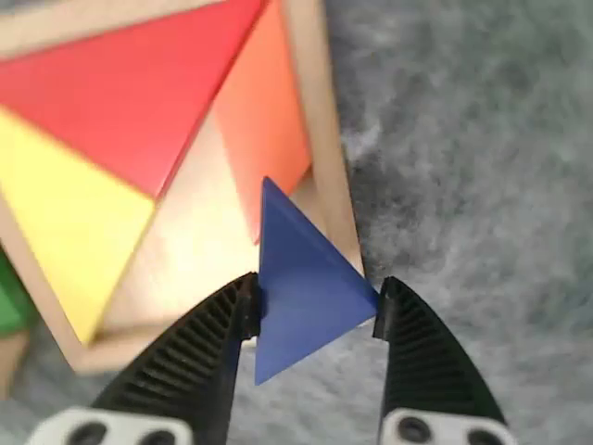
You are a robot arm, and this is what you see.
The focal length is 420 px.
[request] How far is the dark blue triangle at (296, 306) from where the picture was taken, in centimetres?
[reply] 11.9 cm.
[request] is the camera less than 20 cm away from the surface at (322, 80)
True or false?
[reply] True.
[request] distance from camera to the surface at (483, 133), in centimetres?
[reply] 13.2 cm.
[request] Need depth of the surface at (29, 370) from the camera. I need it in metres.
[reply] 0.180 m.
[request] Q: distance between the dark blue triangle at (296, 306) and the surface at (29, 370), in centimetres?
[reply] 13.7 cm.
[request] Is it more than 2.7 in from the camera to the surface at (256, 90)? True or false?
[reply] True.
